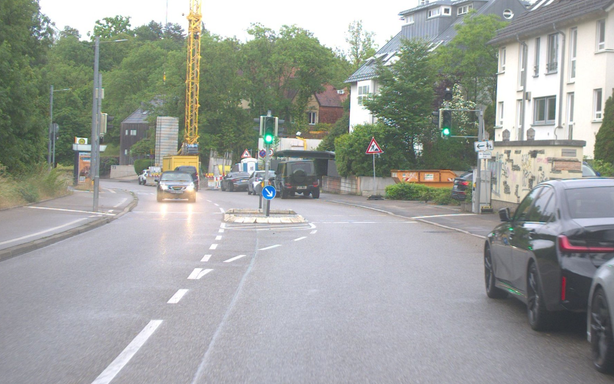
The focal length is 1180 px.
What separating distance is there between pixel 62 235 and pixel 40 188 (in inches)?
649

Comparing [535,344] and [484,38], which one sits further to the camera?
[484,38]

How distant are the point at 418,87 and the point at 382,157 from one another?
14.0 feet

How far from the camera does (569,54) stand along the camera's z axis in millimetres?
52066

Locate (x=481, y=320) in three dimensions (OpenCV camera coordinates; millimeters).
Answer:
(1770, 1296, 11948)

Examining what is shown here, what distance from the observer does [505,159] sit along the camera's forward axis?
38395mm

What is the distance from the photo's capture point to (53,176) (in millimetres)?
47348

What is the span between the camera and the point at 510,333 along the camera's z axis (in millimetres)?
11110

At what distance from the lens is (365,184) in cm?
6526

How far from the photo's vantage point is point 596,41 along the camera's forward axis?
49.0m

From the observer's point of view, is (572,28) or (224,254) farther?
(572,28)

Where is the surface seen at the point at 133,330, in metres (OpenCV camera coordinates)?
(-1.62, 1.28, 11.02)

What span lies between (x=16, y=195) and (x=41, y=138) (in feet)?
55.9

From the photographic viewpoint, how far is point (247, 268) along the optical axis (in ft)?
58.7

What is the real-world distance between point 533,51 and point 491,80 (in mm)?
13871

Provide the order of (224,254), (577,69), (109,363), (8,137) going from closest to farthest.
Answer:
(109,363)
(224,254)
(8,137)
(577,69)

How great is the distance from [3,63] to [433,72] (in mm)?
28203

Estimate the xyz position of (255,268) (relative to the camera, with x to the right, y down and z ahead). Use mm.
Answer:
(-791, 1151, 17922)

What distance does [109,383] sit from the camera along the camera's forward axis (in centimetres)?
836

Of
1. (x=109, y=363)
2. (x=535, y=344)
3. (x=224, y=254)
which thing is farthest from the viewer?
(x=224, y=254)

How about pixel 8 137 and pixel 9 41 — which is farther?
pixel 9 41

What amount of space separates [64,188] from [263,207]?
10820mm

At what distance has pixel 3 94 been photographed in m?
42.3
